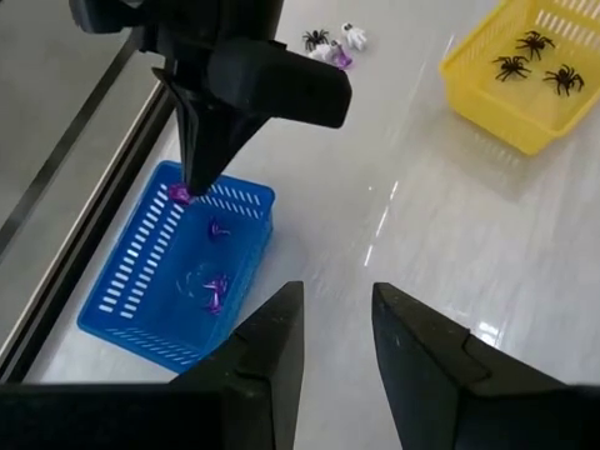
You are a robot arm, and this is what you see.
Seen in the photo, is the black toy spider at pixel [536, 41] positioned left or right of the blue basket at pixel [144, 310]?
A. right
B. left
A
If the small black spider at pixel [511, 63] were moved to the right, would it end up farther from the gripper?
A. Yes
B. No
A
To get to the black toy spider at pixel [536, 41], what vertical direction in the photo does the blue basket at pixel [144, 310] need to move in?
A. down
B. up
B
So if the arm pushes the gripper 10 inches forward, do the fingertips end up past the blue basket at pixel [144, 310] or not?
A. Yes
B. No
A
